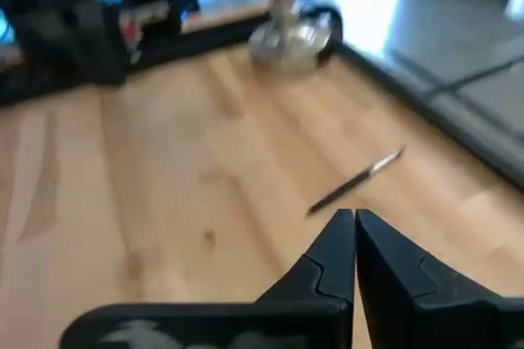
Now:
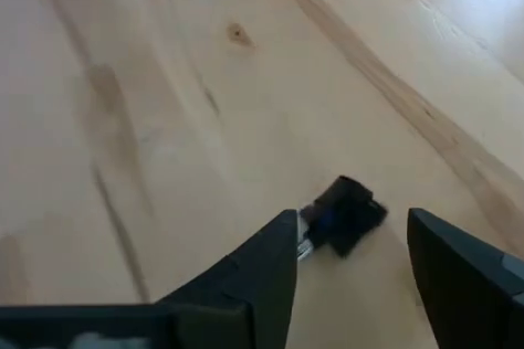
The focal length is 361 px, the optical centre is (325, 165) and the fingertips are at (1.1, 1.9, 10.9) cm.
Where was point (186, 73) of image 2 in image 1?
[178, 256]
